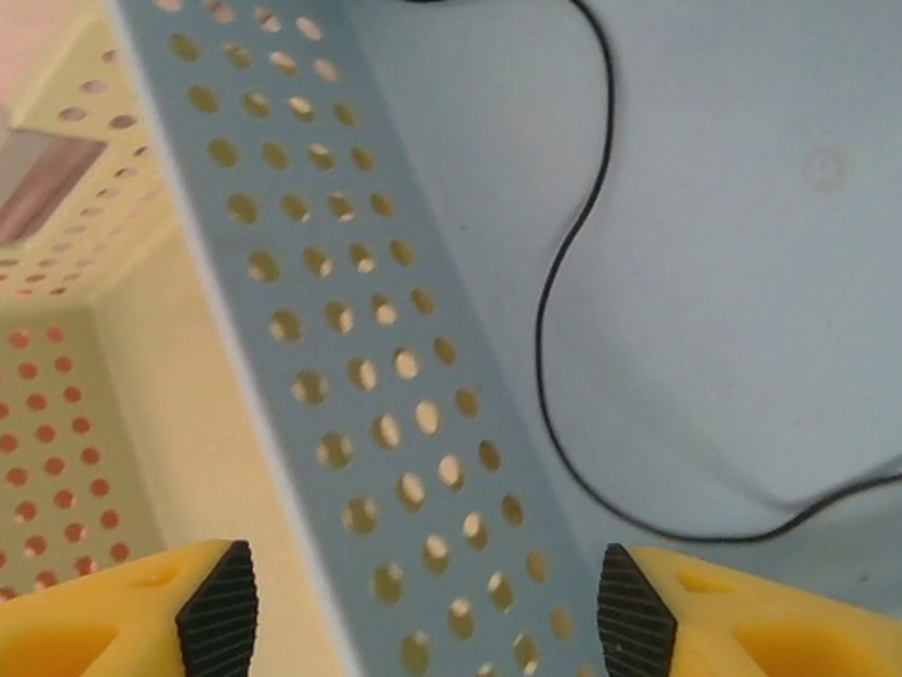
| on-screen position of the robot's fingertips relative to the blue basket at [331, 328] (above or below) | below |
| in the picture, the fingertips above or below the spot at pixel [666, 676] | above |
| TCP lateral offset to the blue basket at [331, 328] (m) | left 0.023 |
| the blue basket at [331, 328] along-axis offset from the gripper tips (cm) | 8.5 |
